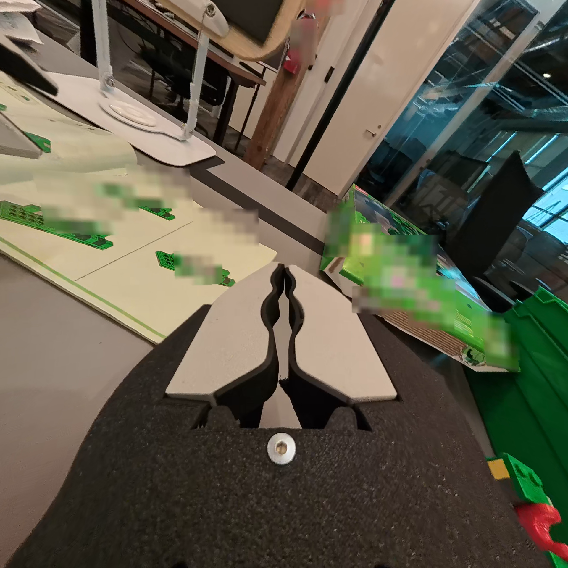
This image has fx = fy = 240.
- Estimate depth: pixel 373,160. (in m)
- Maybe 3.428 meters.
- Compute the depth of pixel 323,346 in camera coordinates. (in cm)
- That's 7.8 centimeters.
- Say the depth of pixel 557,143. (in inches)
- The depth is 158.3 inches.
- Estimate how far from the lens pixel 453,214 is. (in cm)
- The camera is 302.1 centimeters from pixel 453,214.
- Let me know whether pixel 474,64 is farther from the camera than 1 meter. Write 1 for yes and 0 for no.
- 1
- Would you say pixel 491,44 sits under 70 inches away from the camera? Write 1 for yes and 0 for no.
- 0
